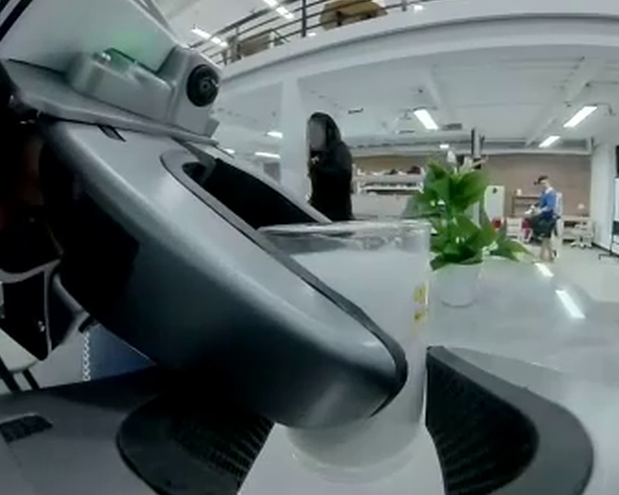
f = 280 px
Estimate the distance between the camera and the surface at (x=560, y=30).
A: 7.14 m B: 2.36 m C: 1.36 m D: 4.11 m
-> C
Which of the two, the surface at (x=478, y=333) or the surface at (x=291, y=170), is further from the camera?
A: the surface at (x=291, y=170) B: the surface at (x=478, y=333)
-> A
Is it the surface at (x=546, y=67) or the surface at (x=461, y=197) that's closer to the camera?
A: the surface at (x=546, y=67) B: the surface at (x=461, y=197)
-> B
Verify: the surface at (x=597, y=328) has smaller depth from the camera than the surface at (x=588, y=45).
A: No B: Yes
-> B
